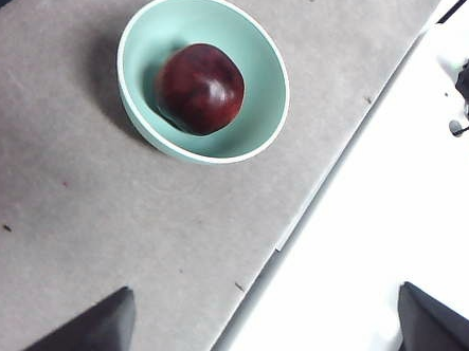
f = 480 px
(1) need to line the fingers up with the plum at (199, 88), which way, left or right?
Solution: left
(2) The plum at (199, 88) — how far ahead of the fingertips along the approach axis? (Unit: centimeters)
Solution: 21.2
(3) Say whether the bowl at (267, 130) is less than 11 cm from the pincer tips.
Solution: no
